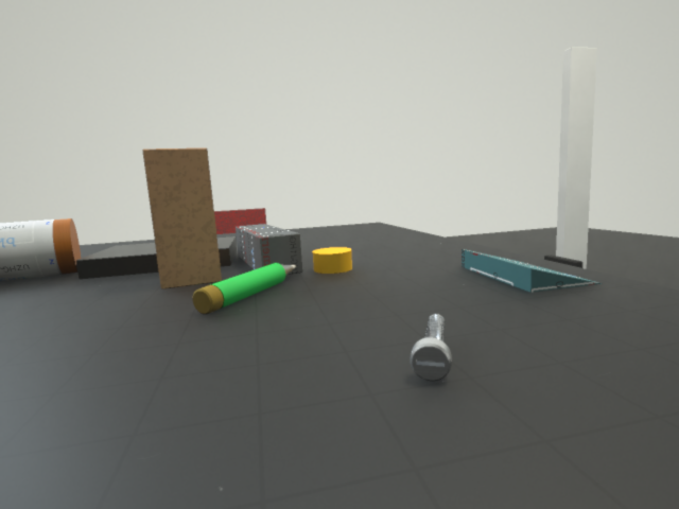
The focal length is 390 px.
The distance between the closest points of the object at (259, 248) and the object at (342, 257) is 1.0 centimetres.
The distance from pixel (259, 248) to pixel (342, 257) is 7.3 centimetres.
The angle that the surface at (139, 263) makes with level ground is 90°.
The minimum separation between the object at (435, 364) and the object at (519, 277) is 10.0 centimetres.
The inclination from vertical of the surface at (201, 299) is 0°.
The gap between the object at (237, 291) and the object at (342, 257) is 1.9 centimetres.
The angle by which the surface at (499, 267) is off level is 90°.
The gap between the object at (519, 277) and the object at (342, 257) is 9.7 centimetres.
